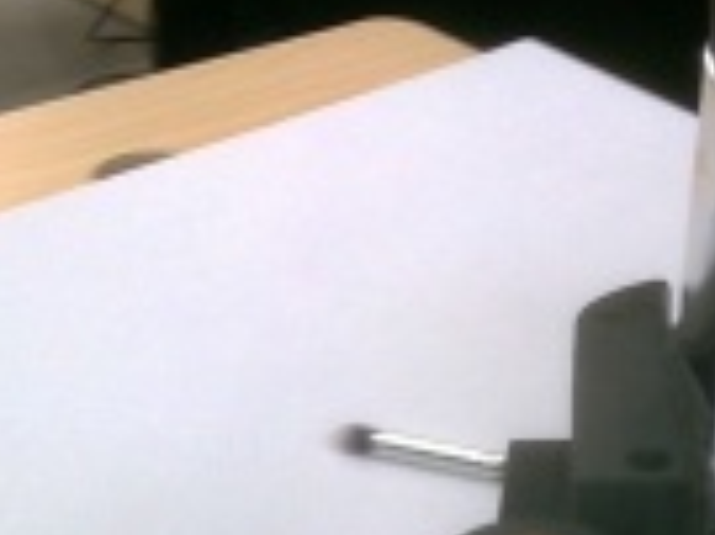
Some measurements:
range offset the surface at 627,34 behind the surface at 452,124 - 70.0 cm
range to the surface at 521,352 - 41.6 cm
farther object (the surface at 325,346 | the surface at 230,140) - the surface at 230,140
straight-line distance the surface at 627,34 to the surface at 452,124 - 76.9 cm
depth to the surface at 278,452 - 36.3 cm
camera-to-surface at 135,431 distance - 36.8 cm
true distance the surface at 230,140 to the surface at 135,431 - 19.5 cm
